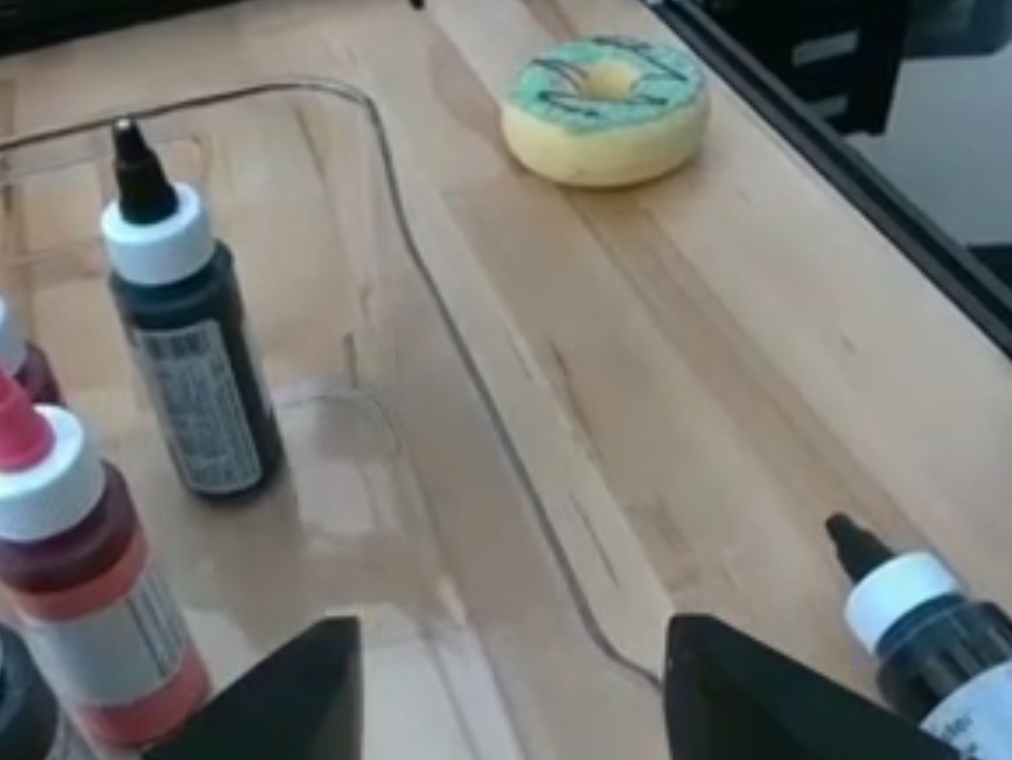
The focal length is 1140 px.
[request] Does the dark bottle at pixel (964,677) fail to be nearer the lens than the donut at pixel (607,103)?
[A] no
[B] yes
[reply] A
[request] If a depth map placed the donut at the distance where the dark bottle at pixel (964,677) really is, would the mapped distance for the donut be too high or too low?
[A] too low
[B] too high
[reply] A
[request] Tap the donut on its right side, camera view. Does the donut end up farther or closer, relative to the dark bottle at pixel (964,677)?
[A] closer
[B] farther
[reply] B
[request] Which direction, left or right, is a sideways-moving arm going if it passes over the donut before the dark bottle at pixel (964,677)?
[A] left
[B] right
[reply] B
